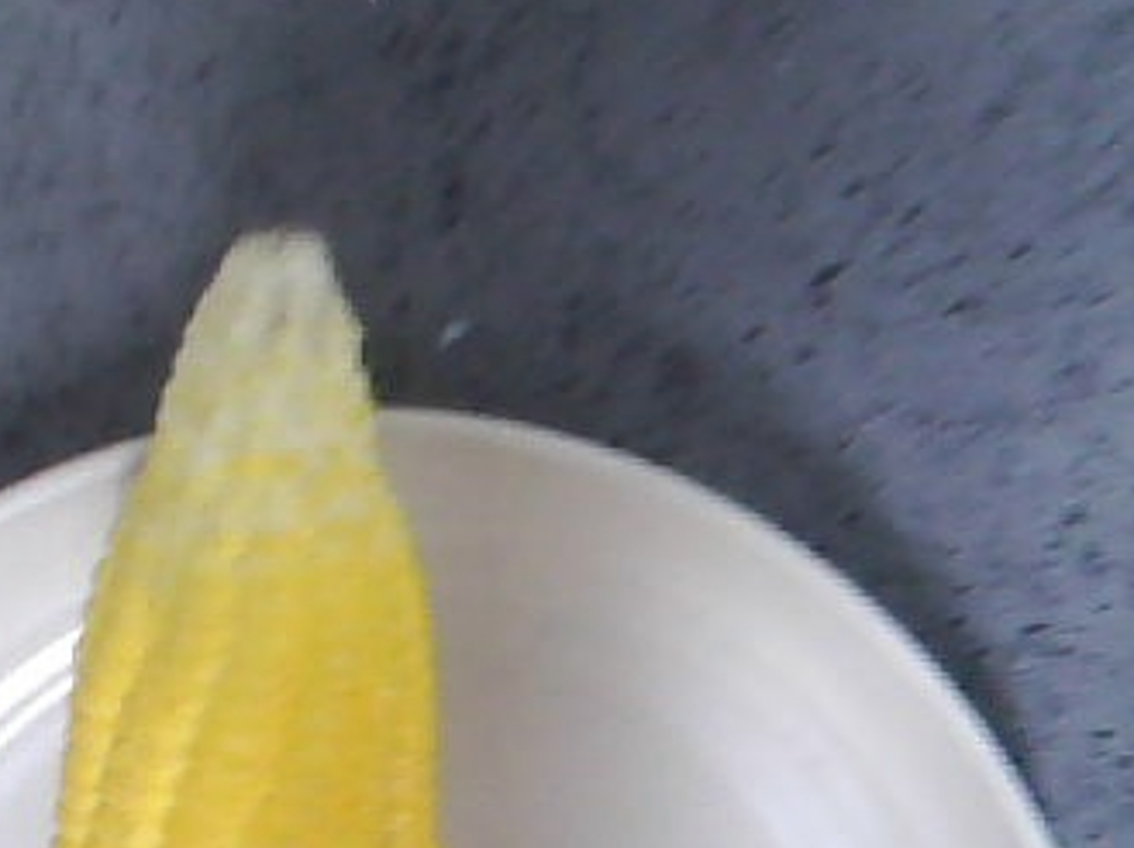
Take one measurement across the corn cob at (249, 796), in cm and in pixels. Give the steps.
Actual size: about 4.2 cm
Edges: (66, 773), (432, 819)
Size in pixels = sqrt((432 - 66)^2 + (819 - 773)^2) = 369 px
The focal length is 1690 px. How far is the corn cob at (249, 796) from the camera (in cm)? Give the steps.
Distance = focal length * actual size / size in pixels = 1690 * 4.2 / 369 = 19.2 cm
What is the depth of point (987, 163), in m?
0.234
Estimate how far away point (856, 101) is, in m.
0.233
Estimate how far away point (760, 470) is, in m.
0.234
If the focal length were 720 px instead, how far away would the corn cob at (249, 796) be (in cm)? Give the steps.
Distance = focal length * actual size / size in pixels = 720 * 4.2 / 369 = 8.2 cm
